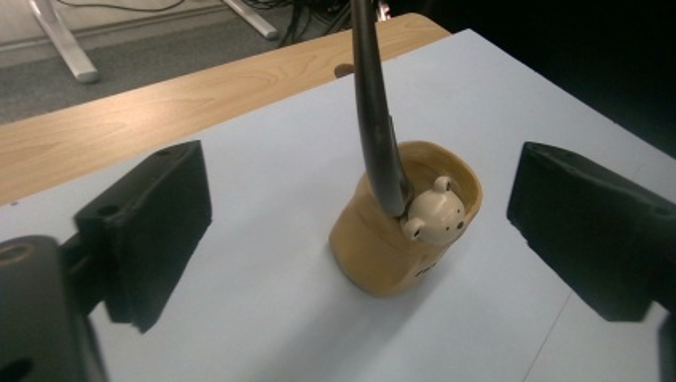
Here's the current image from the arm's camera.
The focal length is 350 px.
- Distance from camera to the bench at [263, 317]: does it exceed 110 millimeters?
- yes
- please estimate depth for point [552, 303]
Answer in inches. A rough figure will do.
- Depth: 11 inches.
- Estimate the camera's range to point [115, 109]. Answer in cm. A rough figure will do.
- That's 31 centimeters.
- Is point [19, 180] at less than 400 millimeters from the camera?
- yes
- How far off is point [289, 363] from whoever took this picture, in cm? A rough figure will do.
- Around 20 centimeters.
